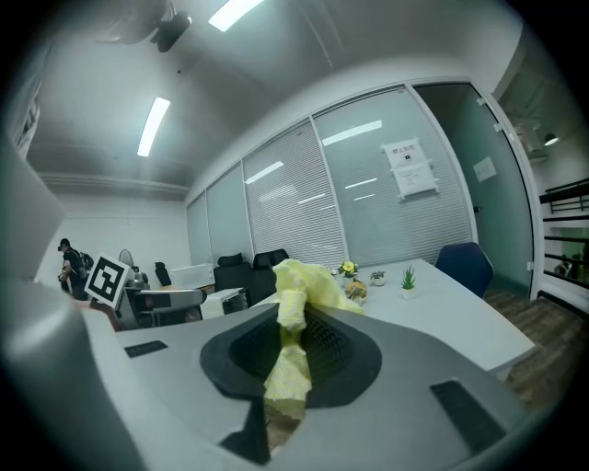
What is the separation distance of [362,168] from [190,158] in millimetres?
3067

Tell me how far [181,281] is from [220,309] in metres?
0.626

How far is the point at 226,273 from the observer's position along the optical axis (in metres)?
1.579

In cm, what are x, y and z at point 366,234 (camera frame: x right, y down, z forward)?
(62.2, -0.8, 108.2)

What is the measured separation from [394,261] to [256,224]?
1.528 m

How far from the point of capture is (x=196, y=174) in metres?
2.708

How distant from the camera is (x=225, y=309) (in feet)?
3.370

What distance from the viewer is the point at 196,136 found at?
182.6 cm

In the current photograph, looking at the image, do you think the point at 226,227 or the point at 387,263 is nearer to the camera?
the point at 387,263

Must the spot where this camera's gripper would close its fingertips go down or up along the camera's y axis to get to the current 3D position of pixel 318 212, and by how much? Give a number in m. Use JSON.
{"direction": "up", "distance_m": 0.273}

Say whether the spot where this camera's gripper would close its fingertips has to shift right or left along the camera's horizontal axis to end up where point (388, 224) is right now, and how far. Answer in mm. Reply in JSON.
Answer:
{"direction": "right", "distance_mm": 785}

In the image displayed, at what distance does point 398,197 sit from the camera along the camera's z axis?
0.938m

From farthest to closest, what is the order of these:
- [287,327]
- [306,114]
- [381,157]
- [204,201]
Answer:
[204,201] > [306,114] > [381,157] > [287,327]

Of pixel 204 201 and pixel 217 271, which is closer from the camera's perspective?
pixel 217 271

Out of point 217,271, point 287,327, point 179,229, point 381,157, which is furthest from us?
point 179,229

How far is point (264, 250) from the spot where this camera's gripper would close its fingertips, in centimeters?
158.7

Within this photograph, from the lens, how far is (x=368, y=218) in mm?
1072

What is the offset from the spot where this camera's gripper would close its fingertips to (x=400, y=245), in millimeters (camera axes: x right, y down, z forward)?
(868, 27, 832)

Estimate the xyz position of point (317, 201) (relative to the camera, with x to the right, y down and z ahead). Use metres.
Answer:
(0.235, -0.320, 1.303)

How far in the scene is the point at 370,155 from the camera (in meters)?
1.026

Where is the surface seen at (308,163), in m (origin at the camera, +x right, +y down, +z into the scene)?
(0.168, -0.746, 1.338)

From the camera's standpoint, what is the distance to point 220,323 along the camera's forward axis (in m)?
0.064

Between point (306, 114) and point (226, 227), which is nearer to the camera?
point (306, 114)

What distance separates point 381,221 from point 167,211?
4128 mm

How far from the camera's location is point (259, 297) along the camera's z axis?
47.29 inches

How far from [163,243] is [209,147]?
91.32 inches

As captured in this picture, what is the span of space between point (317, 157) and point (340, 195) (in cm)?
47.9
